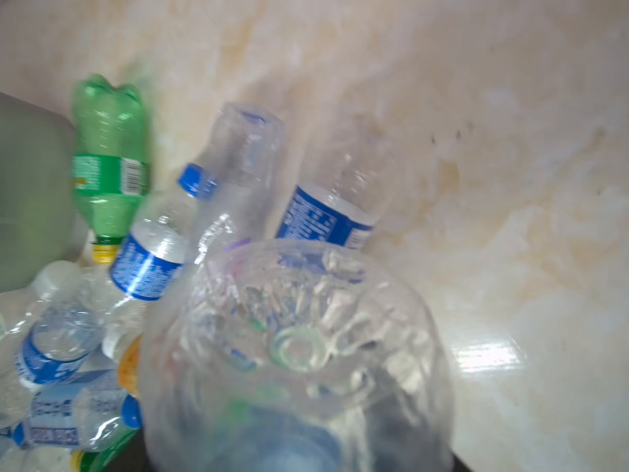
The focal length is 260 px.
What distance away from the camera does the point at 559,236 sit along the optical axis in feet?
0.59

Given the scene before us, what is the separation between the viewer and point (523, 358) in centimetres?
19.0

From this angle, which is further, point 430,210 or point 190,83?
point 190,83

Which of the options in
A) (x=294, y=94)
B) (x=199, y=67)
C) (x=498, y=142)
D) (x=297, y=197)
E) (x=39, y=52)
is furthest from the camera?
(x=39, y=52)

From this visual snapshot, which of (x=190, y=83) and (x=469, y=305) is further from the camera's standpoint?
(x=190, y=83)

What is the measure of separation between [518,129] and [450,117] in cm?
3.9

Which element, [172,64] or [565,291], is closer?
[565,291]

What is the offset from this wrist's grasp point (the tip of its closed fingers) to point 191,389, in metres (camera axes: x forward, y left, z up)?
(-0.026, 0.020, 0.008)

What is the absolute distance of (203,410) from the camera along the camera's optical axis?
6.7 centimetres

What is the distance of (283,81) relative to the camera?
0.712ft

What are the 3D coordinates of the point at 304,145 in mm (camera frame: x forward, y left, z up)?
(216, 10, 70)

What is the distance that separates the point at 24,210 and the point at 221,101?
0.722ft

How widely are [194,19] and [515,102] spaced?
0.27 meters

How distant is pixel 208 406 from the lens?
0.07 metres

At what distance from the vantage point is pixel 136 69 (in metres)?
0.26

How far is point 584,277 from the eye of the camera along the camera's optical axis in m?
0.18

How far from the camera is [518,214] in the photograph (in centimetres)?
18.5

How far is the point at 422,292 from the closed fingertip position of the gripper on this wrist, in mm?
138

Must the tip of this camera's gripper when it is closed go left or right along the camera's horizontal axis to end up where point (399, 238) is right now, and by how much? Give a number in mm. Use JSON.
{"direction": "right", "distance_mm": 73}

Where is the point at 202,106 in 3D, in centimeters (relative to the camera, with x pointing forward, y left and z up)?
(23.9, 10.8, 11.7)

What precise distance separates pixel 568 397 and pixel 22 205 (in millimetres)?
454

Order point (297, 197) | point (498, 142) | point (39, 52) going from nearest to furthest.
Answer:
1. point (297, 197)
2. point (498, 142)
3. point (39, 52)

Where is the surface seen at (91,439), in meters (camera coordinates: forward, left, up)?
(0.229, 0.207, -0.177)

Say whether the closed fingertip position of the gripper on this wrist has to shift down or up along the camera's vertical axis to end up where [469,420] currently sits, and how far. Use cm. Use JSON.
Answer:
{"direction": "down", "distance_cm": 7.0}

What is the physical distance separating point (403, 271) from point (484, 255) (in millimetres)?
51

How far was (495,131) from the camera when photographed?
185 millimetres

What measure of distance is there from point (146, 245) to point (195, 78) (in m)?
0.16
